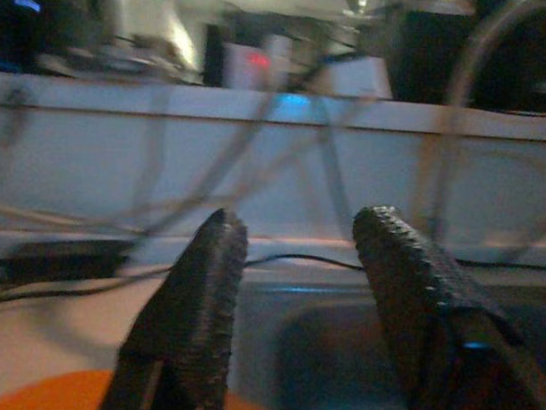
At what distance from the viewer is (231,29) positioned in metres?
0.474

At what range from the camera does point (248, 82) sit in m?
0.462

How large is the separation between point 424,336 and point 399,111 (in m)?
0.418

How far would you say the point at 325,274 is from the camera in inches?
18.16

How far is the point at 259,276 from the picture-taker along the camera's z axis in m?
0.447

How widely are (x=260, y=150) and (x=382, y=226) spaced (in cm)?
37.0

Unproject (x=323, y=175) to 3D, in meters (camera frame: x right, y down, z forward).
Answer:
(0.066, -0.038, 0.466)

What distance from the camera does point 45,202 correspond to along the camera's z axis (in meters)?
0.449

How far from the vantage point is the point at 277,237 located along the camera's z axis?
489 mm

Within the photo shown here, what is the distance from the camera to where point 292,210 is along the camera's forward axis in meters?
0.480

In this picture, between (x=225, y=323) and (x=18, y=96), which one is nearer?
(x=225, y=323)

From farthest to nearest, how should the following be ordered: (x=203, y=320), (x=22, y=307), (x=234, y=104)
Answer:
(x=234, y=104), (x=22, y=307), (x=203, y=320)

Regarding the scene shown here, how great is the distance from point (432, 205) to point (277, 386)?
30.0 cm

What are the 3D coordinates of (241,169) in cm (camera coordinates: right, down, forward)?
(-4.0, -4.5, 45.6)

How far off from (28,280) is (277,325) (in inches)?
10.97

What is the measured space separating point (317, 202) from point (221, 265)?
1.338ft

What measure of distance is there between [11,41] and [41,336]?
1.171 ft

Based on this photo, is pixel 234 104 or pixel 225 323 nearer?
pixel 225 323

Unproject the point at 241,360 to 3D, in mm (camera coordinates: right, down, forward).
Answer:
(-28, 137, 315)

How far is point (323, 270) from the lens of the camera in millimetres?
474

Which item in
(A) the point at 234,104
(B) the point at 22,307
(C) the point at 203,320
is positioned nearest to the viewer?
(C) the point at 203,320

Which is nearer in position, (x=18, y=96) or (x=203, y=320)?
(x=203, y=320)

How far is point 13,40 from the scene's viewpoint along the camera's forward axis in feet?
1.431
